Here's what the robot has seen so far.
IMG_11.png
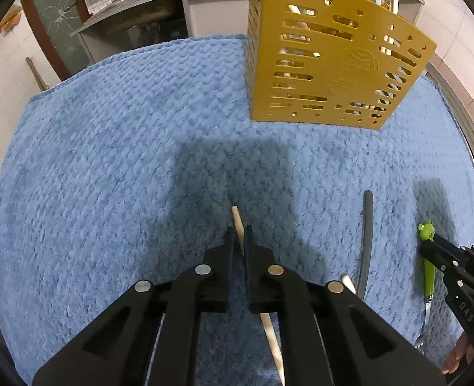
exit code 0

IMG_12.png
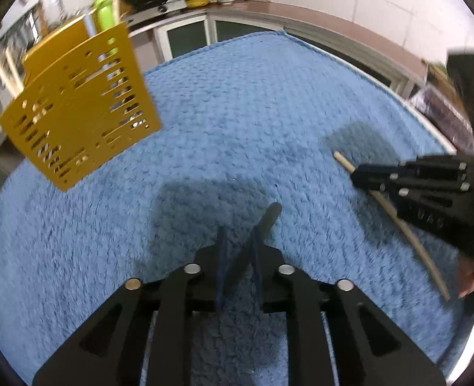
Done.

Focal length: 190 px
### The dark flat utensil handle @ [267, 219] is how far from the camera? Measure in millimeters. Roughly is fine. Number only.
140

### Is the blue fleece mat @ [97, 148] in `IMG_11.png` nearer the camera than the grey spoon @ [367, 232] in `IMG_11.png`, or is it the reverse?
grey spoon

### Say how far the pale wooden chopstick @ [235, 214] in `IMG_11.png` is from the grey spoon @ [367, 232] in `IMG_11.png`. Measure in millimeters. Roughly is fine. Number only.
108

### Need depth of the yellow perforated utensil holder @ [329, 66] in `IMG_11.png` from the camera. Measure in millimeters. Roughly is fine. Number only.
102

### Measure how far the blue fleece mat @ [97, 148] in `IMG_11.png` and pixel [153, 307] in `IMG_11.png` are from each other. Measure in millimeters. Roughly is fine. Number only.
171

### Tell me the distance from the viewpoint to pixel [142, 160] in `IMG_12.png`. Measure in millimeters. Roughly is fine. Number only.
176

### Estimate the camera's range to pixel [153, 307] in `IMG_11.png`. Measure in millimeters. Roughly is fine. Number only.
57

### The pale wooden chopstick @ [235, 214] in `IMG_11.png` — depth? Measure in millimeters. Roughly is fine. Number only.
134

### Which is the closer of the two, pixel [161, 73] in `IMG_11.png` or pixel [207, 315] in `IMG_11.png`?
pixel [207, 315] in `IMG_11.png`

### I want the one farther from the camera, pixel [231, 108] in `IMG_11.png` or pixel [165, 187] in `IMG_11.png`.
pixel [231, 108] in `IMG_11.png`

